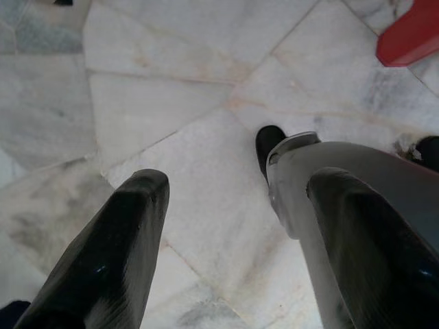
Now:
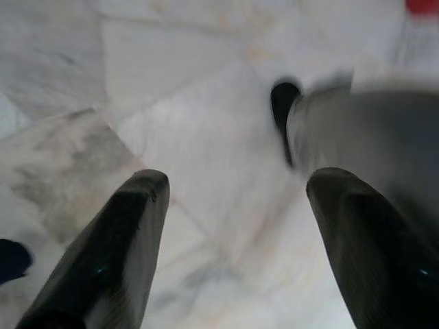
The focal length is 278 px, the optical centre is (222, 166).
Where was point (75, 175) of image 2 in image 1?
[70, 221]
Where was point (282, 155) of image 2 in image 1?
[268, 197]
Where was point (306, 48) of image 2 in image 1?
[287, 94]
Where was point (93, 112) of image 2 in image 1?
[85, 161]
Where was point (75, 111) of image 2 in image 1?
[67, 161]
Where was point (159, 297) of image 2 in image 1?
out of view
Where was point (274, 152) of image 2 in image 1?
[260, 194]
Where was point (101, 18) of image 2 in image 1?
[89, 73]
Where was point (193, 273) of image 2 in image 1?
[188, 312]
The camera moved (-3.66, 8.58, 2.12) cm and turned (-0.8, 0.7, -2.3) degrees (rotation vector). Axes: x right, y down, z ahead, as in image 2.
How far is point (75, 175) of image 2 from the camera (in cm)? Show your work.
Same point in image 1: (70, 221)
Lens distortion: small
With the camera's turn undone = (70, 221) rotated by (0.8, -0.7, 2.3) degrees = (64, 211)
Shift in y = 211 - 175 = 36 px
Pixels from centre = 211 - 166 = 45 px
Depth = (focal length × move down - pixels from centre × move ahead) / shift = (278 × 8.58 - 45 × 2.12) / 36 = (2385.24 - 95.4) / 36 = 2289.84 / 36 = 63.6 cm
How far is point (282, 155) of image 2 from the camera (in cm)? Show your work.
Same point in image 1: (268, 197)
Lens distortion: small
With the camera's turn undone = (268, 197) rotated by (0.8, -0.7, 2.3) degrees = (263, 195)
Shift in y = 195 - 155 = 40 px
Pixels from centre = 195 - 166 = 29 px
Depth = (focal length × move down - pixels from centre × move ahead) / shift = (278 × 8.58 - 29 × 2.12) / 40 = (2385.24 - 61.48) / 40 = 2323.76 / 40 = 58.1 cm
